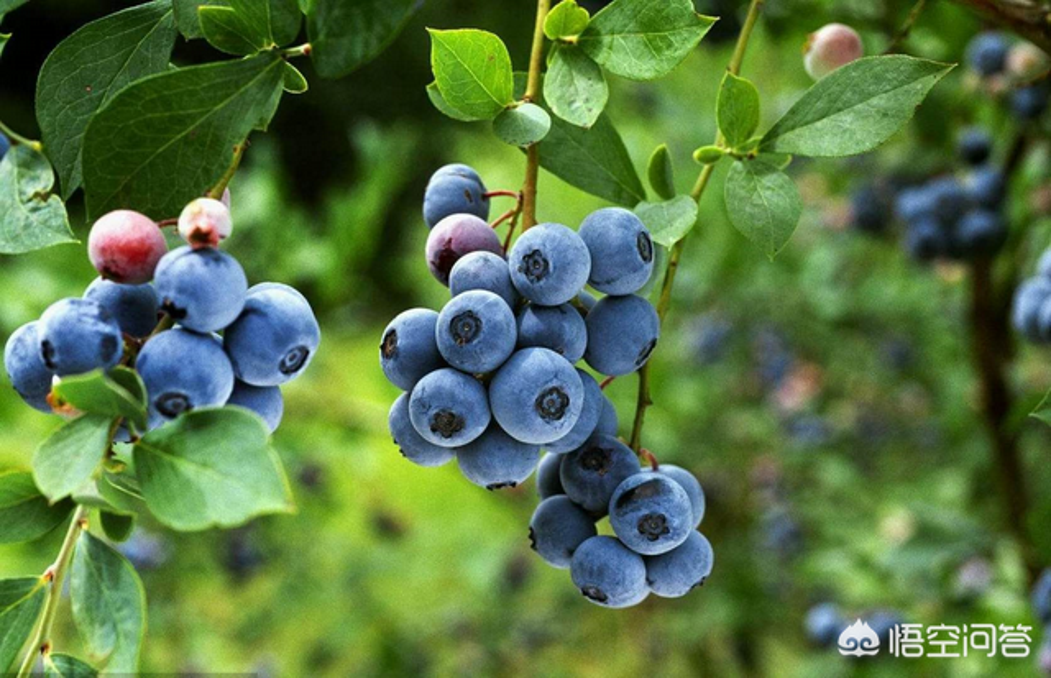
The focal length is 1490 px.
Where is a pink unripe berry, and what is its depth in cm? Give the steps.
Location: (125, 247)
Edges: (87, 237), (161, 256)
Span in the image = sqrt((161 - 87)**2 + (256 - 237)**2) = 76 px
Physical span ~ 1.2 cm
Distance = focal length * physical span / span in the image = 1490 * 1.2 / 76 = 23.5 cm
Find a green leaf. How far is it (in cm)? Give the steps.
Location: (174, 133)
Edges: (86, 194), (283, 61)
Span in the image = sqrt((283 - 86)**2 + (194 - 61)**2) = 238 px
Physical span ~ 3.8 cm
Distance = focal length * physical span / span in the image = 1490 * 3.8 / 238 = 23.8 cm
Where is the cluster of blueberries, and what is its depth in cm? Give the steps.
Location: (541, 391)
Edges: (442, 168), (646, 595)
Span in the image = sqrt((646 - 442)**2 + (595 - 168)**2) = 473 px
Physical span ~ 8.1 cm
Distance = focal length * physical span / span in the image = 1490 * 8.1 / 473 = 25.5 cm
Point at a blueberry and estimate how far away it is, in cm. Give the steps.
Location: (273, 335)
Edges: (253, 384), (291, 288)
Span in the image = sqrt((291 - 253)**2 + (384 - 288)**2) = 103 px
Physical span ~ 1.7 cm
Distance = focal length * physical span / span in the image = 1490 * 1.7 / 103 = 24.6 cm
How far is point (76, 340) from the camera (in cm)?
22.7
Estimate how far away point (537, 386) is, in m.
0.244
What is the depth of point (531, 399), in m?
0.245
